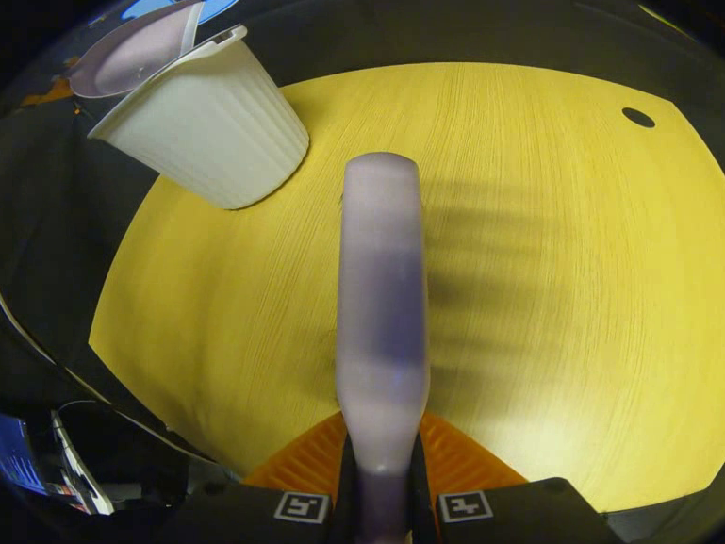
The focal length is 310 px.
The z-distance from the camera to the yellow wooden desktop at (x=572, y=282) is 0.177 m.
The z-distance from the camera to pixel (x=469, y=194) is 0.227 m.
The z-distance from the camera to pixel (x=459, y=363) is 0.186 m.
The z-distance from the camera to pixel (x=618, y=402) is 0.132 m.
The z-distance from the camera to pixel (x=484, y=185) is 0.227 m.
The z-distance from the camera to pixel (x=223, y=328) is 0.257 m.
